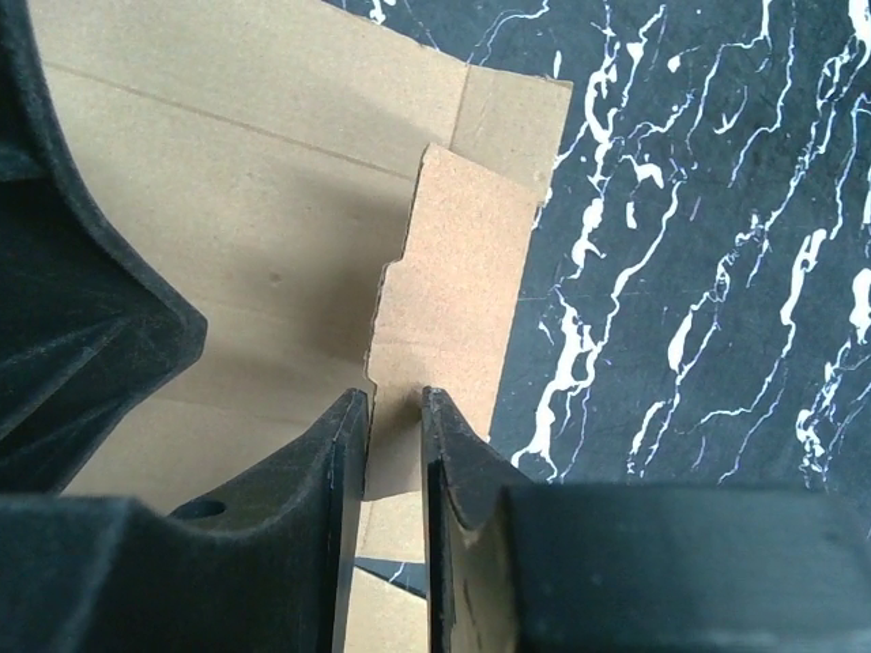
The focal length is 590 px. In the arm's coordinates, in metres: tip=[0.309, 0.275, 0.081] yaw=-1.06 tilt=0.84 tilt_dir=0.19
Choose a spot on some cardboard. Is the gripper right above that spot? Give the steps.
Cardboard: pixel (253, 112)
Spot straight below the gripper: (390, 402)
Error right in the image ≈ -0.026 m
Error up in the image ≈ 0.086 m
Image right, in the arm's axes = (cos(yaw), sin(yaw)) = (cos(-1.06), sin(-1.06)) = (0.489, -0.872)
Image up, in the arm's axes = (-sin(yaw), cos(yaw)) = (0.872, 0.489)
Move = error right × image right + error up × image up = -0.026 × (0.489, -0.872) + 0.086 × (0.872, 0.489) = (0.062, 0.065) m
Target = tip + move = (0.309, 0.275) + (0.062, 0.065) = (0.371, 0.340) m
Length of the move = √(0.062² + 0.065²) = 0.090 m
Lined up (within 0.02 m)? 0.090 ≥ 0.02, so no
